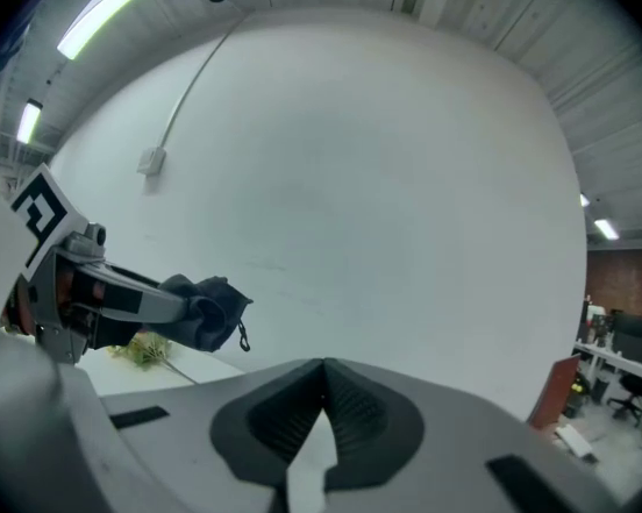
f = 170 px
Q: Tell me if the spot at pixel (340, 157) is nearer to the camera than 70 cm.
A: Yes.
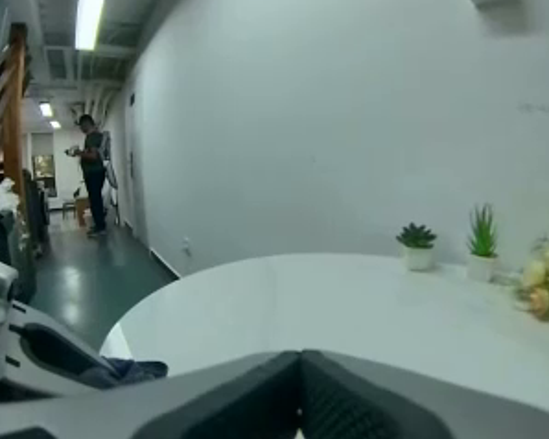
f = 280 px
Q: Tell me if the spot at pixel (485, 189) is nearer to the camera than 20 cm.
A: No.
